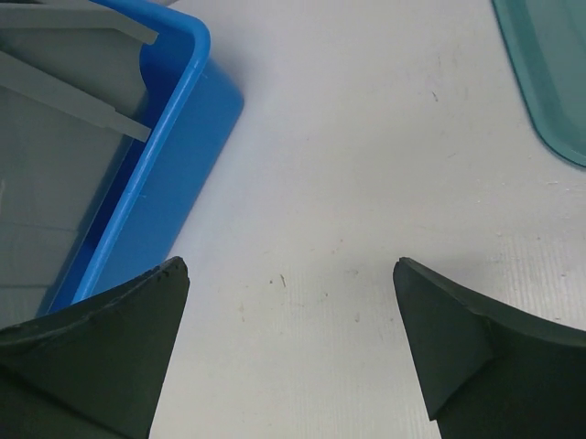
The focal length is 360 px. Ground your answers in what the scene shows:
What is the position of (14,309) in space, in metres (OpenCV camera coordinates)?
(-0.291, 0.091, 0.366)

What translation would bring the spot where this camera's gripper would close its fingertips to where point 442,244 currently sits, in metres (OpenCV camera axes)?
(0.149, 0.005, 0.205)

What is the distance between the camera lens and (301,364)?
40.1 centimetres

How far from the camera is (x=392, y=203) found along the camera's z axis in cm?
38.3

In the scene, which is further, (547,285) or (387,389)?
(387,389)

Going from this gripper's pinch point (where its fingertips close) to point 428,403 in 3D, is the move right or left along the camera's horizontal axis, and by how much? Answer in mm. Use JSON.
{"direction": "right", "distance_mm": 45}

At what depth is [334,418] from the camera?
0.38 metres

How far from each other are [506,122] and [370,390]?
0.992 ft

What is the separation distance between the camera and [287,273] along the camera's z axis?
425 mm

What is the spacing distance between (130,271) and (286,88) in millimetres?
308

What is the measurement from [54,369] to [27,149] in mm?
315

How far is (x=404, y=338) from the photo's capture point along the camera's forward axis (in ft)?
1.17

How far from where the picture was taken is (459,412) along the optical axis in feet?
0.30

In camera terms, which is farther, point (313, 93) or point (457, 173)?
point (313, 93)

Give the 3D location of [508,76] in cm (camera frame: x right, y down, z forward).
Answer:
(21.4, -14.6, 35.2)

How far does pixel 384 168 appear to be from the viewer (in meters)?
0.39

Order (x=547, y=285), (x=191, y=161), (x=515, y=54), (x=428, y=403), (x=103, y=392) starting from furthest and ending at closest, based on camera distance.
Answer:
1. (x=191, y=161)
2. (x=515, y=54)
3. (x=547, y=285)
4. (x=428, y=403)
5. (x=103, y=392)

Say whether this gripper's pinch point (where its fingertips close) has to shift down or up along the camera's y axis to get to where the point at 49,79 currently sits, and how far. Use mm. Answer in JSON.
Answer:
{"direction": "up", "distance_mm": 136}

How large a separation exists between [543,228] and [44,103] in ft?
1.48

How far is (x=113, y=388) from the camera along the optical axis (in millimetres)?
88

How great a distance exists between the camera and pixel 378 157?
397mm

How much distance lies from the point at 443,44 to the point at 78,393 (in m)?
0.44

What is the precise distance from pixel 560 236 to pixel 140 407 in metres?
0.35

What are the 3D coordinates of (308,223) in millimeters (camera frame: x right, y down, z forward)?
(16, 2, 423)

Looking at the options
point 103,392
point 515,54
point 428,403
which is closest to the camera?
point 103,392

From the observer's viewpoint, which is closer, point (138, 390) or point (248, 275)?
point (138, 390)

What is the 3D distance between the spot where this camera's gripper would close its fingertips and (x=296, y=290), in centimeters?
27.5
